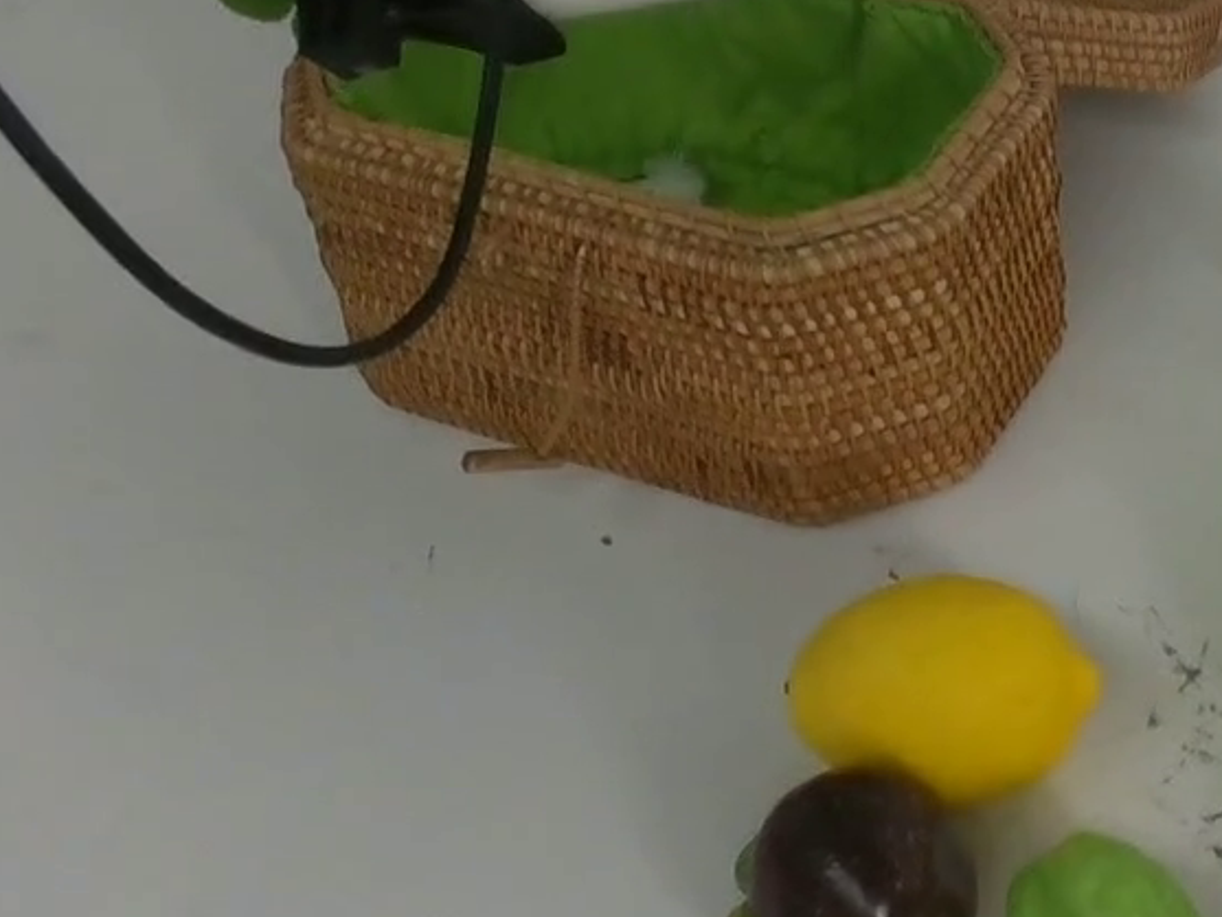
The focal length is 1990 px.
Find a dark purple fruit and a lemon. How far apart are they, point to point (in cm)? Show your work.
Dark purple fruit: at (856, 874), depth ~ 51.3 cm
Lemon: at (944, 687), depth ~ 56.0 cm
Difference in the image plane ~ 4.6 cm
Depth difference = 56.0 - 51.3 = 4.7 cm
Straight-line distance = sqrt(difference in the image plane**2 + depth difference**2) = sqrt(4.6**2 + 4.7**2) = 6.6 cm
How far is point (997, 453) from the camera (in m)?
0.715
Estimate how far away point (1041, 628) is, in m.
0.576
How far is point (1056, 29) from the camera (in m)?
0.766
